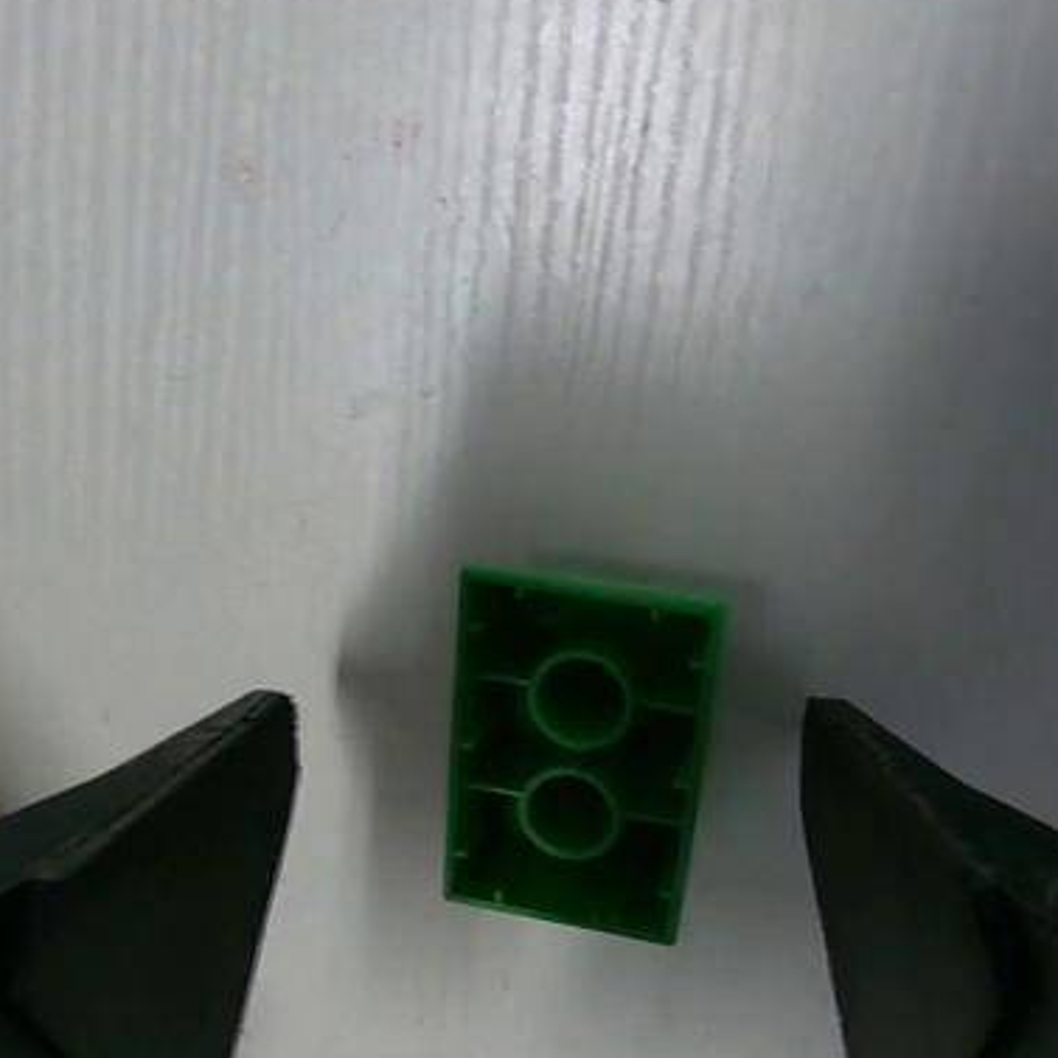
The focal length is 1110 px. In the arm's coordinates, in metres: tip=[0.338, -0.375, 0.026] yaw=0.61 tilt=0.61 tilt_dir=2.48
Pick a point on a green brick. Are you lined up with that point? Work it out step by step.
Green brick: pixel (582, 677)
Where the gripper would land if lowered straight down: (542, 721)
Error right in the image ≈ 0.006 m
Error up in the image ≈ 0.009 m
Image right, in the arm's axes = (cos(yaw), sin(yaw)) = (cos(0.61), sin(0.61)) = (0.820, 0.573)
Image up, in the arm's axes = (-sin(yaw), cos(yaw)) = (-0.573, 0.820)
Move = error right · image right + error up · image up = 0.006 · (0.820, 0.573) + 0.009 · (-0.573, 0.820) = (0.000, 0.011) m
New position = tip + move = (0.338, -0.375) + (0.000, 0.011) = (0.338, -0.364) m
Length of the move = √(0.000² + 0.011²) = 0.011 m
Lined up (within 0.02 m)? 0.011 < 0.02, so yes
